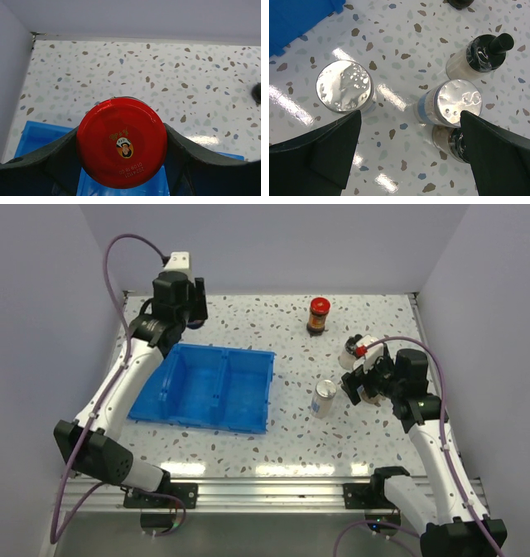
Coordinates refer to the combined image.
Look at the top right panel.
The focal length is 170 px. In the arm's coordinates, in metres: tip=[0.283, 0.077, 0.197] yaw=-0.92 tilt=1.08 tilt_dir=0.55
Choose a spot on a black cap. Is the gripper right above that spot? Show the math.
Black cap: at (483, 56)
Going straight down, the gripper lands at: (394, 121)
Offset right in the image ~ 0.122 m
Offset up in the image ~ 0.092 m
Image right, in the arm's axes = (cos(yaw), sin(yaw)) = (cos(-0.92), sin(-0.92)) = (0.606, -0.796)
Image up, in the arm's axes = (-sin(yaw), cos(yaw)) = (0.796, 0.606)
Move = offset right * image right + offset up * image up = 0.122 * (0.606, -0.796) + 0.092 * (0.796, 0.606) = (0.147, -0.041) m
Goal = tip + move = (0.283, 0.077) + (0.147, -0.041) = (0.430, 0.036) m
Distance to move = sqrt(0.147**2 + (-0.041)**2) = 0.153 m
Lined up (within 0.02 m)? 0.153 >= 0.02, so no
